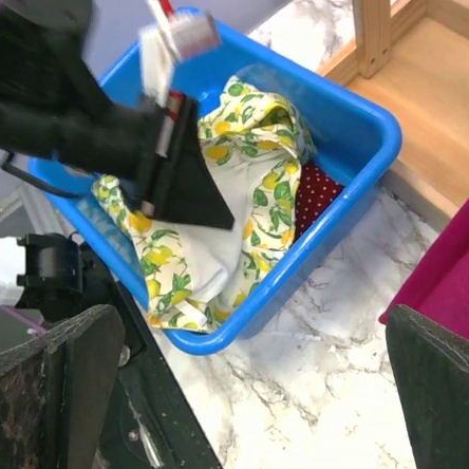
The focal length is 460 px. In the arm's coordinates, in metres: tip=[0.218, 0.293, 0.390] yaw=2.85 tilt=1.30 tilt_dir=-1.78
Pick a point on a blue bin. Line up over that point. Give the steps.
Blue bin: pixel (356, 132)
Spot straight below the gripper: (367, 414)
Error right in the image ~ 0.024 m (measured in the arm's xy plane; from this camera angle, the point appears left of the landing spot)
Error up in the image ~ 0.281 m
Image right, in the arm's axes = (cos(yaw), sin(yaw)) = (cos(2.85), sin(2.85)) = (-0.958, 0.287)
Image up, in the arm's axes = (-sin(yaw), cos(yaw)) = (-0.287, -0.958)
Move = error right * image right + error up * image up = 0.024 * (-0.958, 0.287) + 0.281 * (-0.287, -0.958) = (-0.104, -0.262) m
Target = tip + move = (0.218, 0.293) + (-0.104, -0.262) = (0.114, 0.031) m
Length of the move = sqrt((-0.104)**2 + (-0.262)**2) = 0.282 m
Lined up to begin with (within 0.02 m)? 0.282 >= 0.02, so no
